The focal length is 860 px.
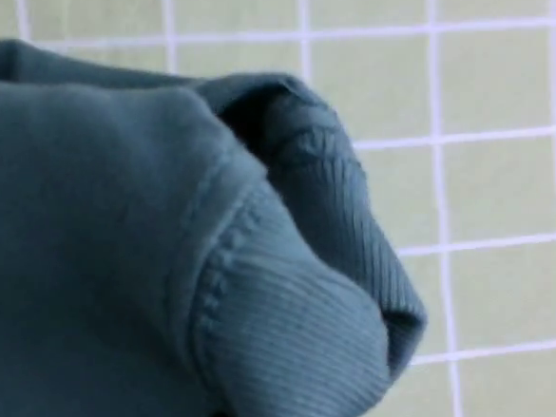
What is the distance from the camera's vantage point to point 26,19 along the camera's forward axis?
27.7cm

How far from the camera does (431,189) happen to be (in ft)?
1.007

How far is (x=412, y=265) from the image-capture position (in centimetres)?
30.6

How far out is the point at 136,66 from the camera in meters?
0.285

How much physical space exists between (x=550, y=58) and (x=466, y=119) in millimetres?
38

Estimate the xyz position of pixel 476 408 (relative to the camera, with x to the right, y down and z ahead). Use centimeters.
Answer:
(7.2, 7.3, 31.1)

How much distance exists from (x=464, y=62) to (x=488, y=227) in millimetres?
59

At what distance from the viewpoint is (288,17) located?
294 mm

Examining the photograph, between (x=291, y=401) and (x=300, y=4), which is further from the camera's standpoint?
(x=300, y=4)

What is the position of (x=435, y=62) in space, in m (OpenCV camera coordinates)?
(0.055, -0.051, 0.306)

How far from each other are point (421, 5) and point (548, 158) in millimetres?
72

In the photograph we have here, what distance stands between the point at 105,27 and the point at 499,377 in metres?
0.185

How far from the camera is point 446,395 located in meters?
0.309

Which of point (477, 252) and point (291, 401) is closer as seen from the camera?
point (291, 401)

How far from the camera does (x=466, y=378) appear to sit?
1.018 feet

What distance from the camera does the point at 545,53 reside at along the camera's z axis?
31.4cm

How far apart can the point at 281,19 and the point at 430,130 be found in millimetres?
65

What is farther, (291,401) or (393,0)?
(393,0)

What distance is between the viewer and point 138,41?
11.21 inches

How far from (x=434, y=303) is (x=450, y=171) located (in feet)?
0.155

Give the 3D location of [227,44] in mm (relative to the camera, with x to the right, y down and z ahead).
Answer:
(-17, -55, 291)
